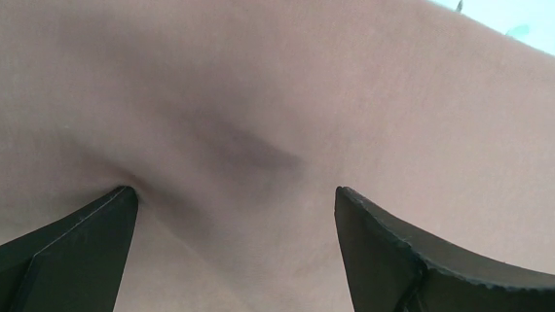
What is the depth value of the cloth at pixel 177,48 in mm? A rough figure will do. 140
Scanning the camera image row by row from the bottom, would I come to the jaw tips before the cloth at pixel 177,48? yes
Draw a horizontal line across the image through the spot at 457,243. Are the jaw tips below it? no
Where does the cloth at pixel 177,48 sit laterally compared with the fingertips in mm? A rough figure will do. 20 left
